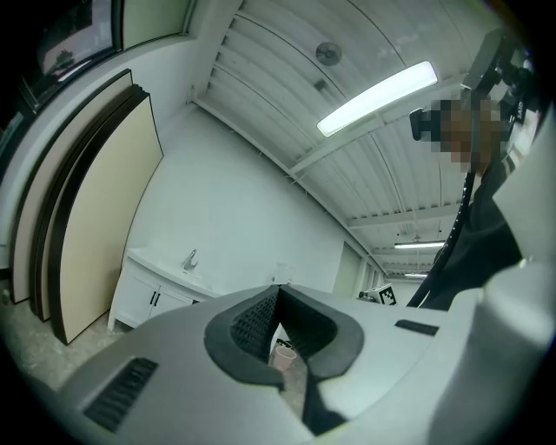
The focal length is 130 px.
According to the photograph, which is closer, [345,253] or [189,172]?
[189,172]

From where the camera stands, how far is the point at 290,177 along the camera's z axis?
2435 mm

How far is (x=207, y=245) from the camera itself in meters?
1.506

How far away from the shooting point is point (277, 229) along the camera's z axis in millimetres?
2116

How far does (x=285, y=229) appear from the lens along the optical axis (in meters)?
2.206

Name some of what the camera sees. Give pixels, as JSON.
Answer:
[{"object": "vanity", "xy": [156, 291]}]

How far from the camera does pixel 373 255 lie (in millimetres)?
3905

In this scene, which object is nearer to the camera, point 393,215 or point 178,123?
point 178,123

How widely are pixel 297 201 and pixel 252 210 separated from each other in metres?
0.950

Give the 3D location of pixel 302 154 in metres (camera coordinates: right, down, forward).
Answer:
(0.409, -1.118, 2.001)

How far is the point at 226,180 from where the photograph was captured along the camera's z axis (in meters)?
1.746

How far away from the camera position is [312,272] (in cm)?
243.6

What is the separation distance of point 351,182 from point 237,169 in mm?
1936

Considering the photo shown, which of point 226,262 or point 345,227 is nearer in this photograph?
point 226,262

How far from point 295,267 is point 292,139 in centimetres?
211.3

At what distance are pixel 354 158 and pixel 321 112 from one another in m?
0.823

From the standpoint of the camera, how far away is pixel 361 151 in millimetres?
1529

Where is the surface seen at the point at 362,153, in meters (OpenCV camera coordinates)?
(1.198, -0.972, 1.544)
